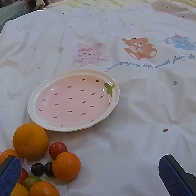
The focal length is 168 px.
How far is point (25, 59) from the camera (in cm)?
52.1
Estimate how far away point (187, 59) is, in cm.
39.2
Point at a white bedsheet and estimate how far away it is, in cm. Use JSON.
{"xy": [178, 102], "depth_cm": 30.9}
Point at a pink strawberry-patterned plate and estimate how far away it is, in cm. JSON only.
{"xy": [113, 102], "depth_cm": 32.7}
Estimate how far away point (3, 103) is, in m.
0.369
